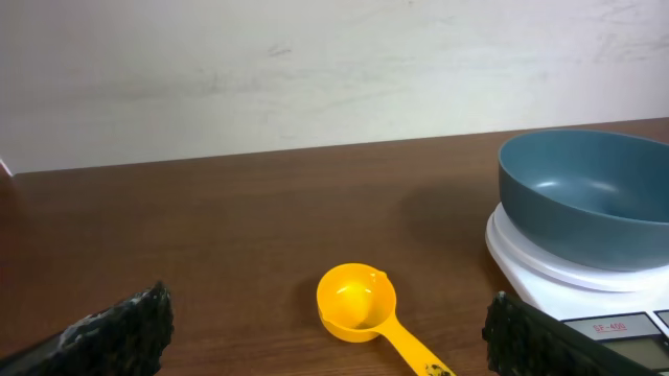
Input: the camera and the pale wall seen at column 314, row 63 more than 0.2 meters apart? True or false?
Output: True.
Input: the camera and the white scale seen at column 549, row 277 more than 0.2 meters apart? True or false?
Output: True.
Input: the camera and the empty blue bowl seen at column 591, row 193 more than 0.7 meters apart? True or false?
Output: False.
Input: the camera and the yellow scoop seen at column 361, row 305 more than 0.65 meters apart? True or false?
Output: False.
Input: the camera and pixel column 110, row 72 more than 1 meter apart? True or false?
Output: False.
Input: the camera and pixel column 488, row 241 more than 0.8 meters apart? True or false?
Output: False.
